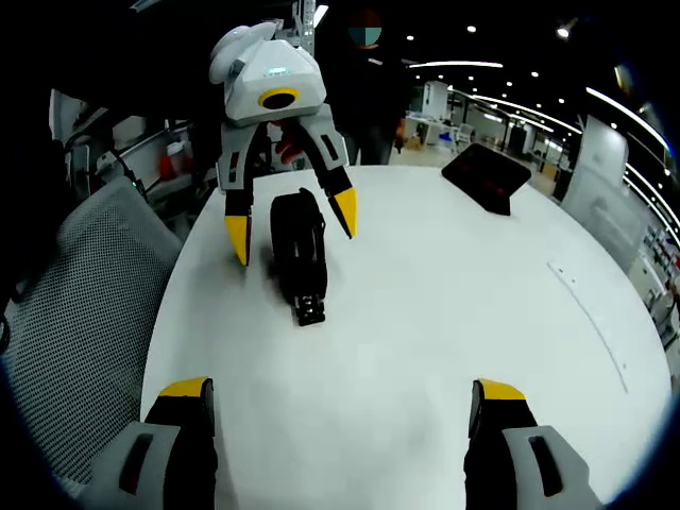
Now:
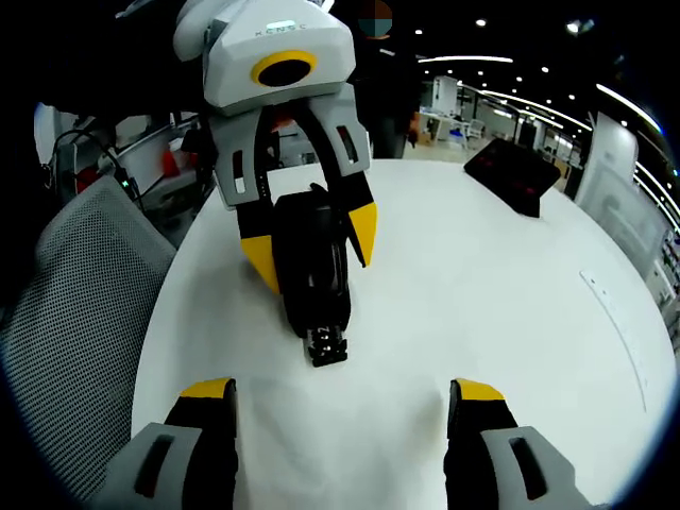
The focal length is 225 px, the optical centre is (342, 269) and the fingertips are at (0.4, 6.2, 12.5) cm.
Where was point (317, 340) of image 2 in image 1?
[302, 304]
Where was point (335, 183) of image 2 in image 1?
[322, 175]
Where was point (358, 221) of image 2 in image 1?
[342, 201]
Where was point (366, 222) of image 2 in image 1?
[348, 202]
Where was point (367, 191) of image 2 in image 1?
[347, 180]
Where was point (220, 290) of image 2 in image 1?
[222, 278]
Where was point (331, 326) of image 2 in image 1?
[313, 295]
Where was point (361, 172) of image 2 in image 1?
[341, 166]
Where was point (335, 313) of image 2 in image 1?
[315, 282]
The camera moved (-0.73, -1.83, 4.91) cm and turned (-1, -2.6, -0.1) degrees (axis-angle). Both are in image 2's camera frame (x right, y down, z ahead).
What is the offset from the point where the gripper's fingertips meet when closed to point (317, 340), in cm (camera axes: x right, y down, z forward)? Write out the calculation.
Same point in image 1: (302, 304)
Lens distortion: small
With the camera's turn undone = (302, 304) rotated by (1, 2.6, 0.1) degrees = (312, 300)
Disparity in y = 300 - 340 = -40 px
Pixels from centre = 300 - 269 = 31 px
Depth = (focal length × move down - pixels from centre × move ahead) / disparity = (225 × (-1.83) - 31 × 4.91) / (-40) = (-411.75 - 152.21) / (-40) = -563.96 / (-40) = 14.1 cm
Right of the camera ≈ -1.7 cm
Down from the camera ≈ 4.6 cm
Offset = (right, down, depth) - fingertips = (-1.7, 4.6, 14.1) - (0.4, 6.2, 12.5) = (-2.1, -1.6, 1.6) cm
Is that point where the fingertips would close? no
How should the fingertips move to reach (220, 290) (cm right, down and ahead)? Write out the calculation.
Same point in image 1: (222, 278)
Lens distortion: too large to triangulate
Depth ≈ 18.3 cm
Right of the camera ≈ -11.1 cm
Down from the camera ≈ 1.9 cm
Offset = (right, down, depth) - fingertips = (-11.1, 1.9, 18.3) - (0.4, 6.2, 12.5) = (-11.5, -4.3, 5.8) cm
Is that point where the fingertips would close? no
